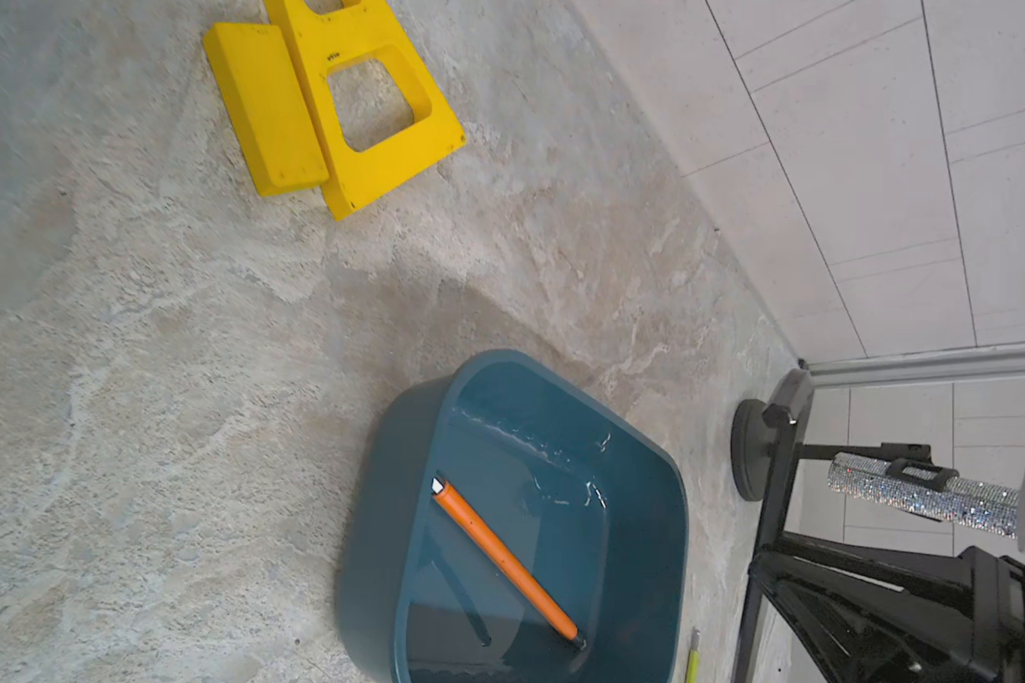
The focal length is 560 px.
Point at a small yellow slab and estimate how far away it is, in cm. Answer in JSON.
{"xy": [249, 55], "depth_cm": 22.6}
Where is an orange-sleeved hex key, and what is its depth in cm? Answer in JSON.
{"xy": [455, 505], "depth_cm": 30.1}
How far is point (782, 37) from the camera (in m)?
0.425
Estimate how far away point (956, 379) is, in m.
0.754
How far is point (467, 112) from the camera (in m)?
0.333
